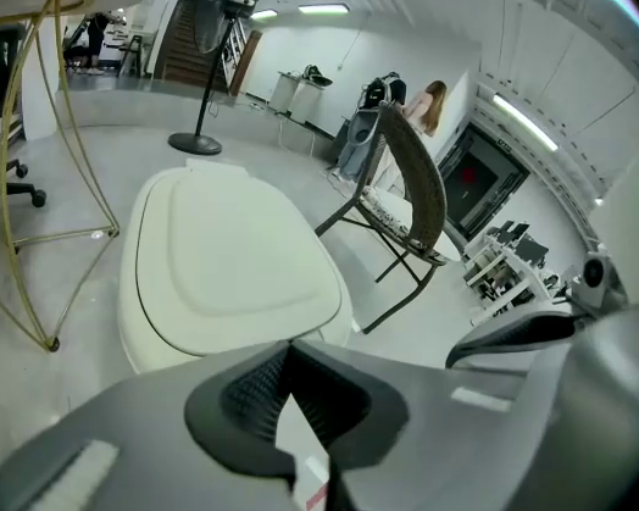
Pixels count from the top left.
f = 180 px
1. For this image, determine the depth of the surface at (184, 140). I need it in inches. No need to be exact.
41 in
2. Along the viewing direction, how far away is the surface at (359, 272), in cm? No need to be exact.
105 cm
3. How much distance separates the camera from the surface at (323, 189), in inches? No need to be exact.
70 in
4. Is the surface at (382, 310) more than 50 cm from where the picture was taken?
yes
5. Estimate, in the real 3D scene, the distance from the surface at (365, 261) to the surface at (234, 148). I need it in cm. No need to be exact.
153 cm
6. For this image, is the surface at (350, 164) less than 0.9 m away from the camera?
no
